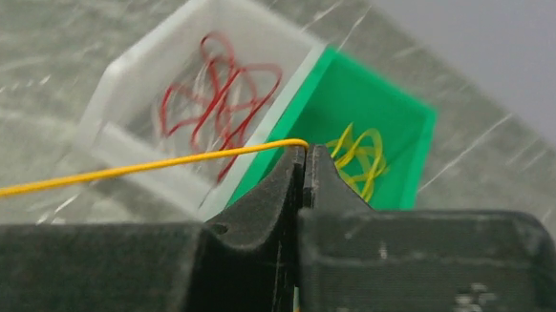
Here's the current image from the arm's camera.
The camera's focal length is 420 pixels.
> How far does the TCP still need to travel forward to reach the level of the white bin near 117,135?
0.090 meters along the approach axis.
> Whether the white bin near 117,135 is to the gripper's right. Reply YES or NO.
NO
